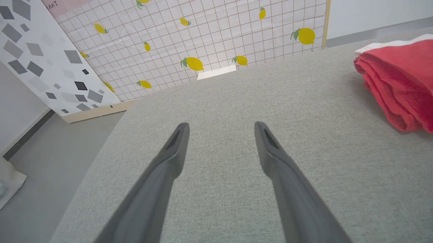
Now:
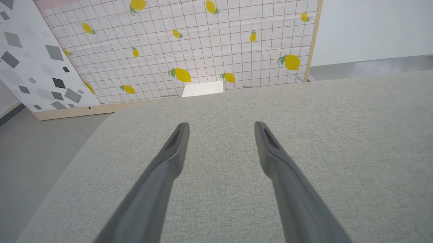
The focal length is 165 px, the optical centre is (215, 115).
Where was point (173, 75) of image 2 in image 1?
[185, 65]
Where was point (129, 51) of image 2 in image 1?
[141, 45]
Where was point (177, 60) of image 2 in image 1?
[187, 49]
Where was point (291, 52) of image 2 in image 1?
[305, 25]
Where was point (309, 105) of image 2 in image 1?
[329, 68]
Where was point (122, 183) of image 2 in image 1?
[151, 158]
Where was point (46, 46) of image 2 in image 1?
[65, 51]
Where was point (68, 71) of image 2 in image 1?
[88, 72]
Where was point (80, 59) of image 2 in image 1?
[97, 60]
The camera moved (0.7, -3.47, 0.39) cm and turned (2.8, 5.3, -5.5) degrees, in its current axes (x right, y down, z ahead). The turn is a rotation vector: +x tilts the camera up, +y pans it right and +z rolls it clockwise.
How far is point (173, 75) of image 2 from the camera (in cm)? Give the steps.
Match in image 1: (185, 65)
Lens distortion: small
Without the rotation = (185, 65) rotated by (-2.8, -5.3, 5.5) degrees = (174, 69)
Shift in y = 69 − 75 = -6 px, too small to triangulate
Depth by eye ≈ 93.2 cm
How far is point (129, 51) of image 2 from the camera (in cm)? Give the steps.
Match in image 1: (141, 45)
Lens distortion: small
Without the rotation = (141, 45) rotated by (-2.8, -5.3, 5.5) degrees = (131, 44)
Shift in y = 44 − 51 = -7 px, too small to triangulate
Depth by eye ≈ 84.3 cm
